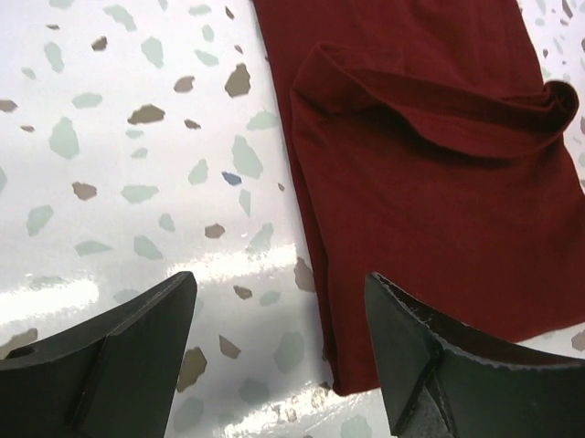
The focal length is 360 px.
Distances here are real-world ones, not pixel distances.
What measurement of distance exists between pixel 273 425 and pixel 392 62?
0.231 meters

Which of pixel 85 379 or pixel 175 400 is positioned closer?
pixel 85 379

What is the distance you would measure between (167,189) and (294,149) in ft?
0.250

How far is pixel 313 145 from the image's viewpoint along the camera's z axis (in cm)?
20.8

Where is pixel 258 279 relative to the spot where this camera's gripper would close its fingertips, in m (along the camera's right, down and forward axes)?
(-0.013, 0.006, 0.041)

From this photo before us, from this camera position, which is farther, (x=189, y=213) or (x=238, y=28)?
(x=238, y=28)

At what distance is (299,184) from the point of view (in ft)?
0.684

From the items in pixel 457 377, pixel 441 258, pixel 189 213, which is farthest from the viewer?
pixel 441 258

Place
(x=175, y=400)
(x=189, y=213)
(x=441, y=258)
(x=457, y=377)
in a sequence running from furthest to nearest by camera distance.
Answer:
(x=441, y=258)
(x=189, y=213)
(x=175, y=400)
(x=457, y=377)

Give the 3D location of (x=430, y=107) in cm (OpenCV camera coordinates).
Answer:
(8.7, -7.6, 23.3)

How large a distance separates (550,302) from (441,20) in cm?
22.2

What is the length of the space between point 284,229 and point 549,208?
204 millimetres

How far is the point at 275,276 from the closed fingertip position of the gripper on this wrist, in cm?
4.5

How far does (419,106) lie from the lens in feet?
0.758

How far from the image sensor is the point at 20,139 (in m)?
0.169

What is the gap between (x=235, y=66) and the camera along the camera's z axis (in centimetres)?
21.7

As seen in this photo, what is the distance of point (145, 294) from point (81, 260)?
2.90 inches

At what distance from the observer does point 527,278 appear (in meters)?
0.240

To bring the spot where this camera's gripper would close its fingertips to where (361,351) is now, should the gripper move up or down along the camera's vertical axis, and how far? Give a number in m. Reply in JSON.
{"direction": "down", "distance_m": 0.043}

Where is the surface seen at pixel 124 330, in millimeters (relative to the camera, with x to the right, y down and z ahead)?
(-42, 27, 86)

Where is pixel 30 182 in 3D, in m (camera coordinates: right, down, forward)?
(-0.126, -0.019, 0.166)

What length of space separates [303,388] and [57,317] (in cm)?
12.1

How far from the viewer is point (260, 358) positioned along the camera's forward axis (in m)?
0.180

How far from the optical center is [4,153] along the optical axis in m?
0.165

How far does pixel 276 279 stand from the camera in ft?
0.632

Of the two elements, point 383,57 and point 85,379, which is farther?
point 383,57

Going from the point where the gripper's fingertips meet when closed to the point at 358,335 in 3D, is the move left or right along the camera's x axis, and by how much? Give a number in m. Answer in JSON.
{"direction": "right", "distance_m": 0.040}
